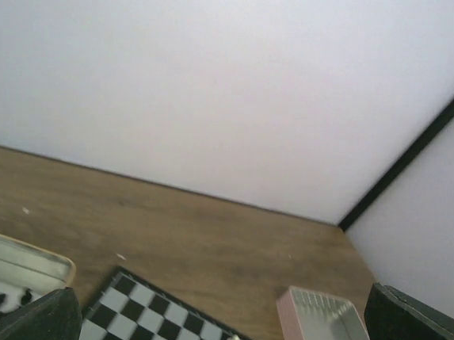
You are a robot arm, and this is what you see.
Moving straight along its axis, the tool tip reaches the level of the board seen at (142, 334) after 24.7 cm.
In the left-right direction, the board is displaced from the claw by 11.6 cm to the left.
